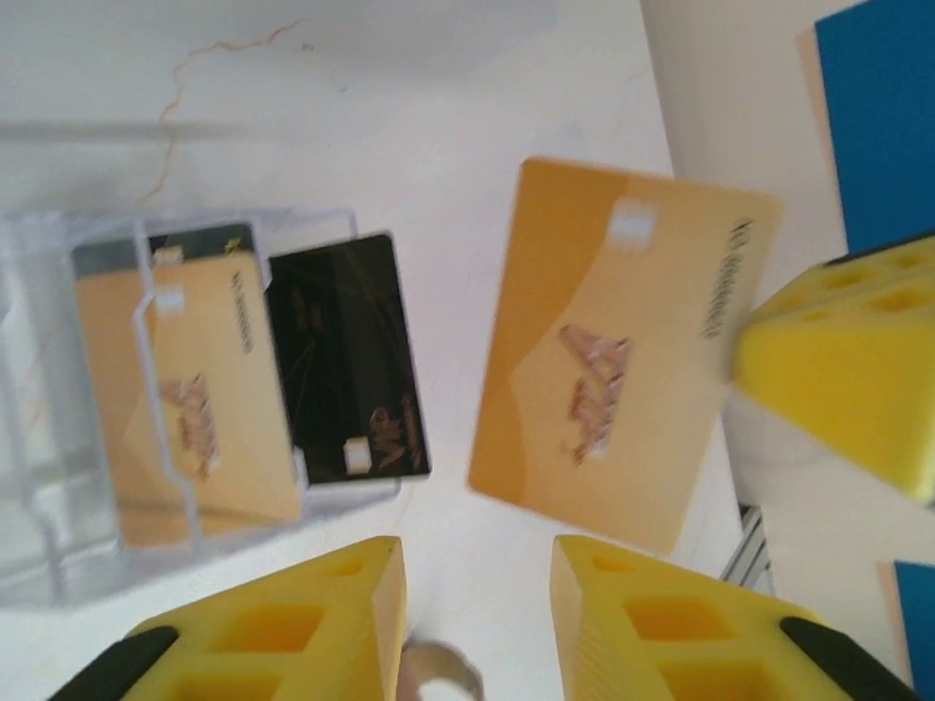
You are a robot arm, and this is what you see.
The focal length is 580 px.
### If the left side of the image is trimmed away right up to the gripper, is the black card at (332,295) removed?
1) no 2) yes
2

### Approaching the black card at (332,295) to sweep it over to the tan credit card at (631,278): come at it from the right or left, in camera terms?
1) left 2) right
1

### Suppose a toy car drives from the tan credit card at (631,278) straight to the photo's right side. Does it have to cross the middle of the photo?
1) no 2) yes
1

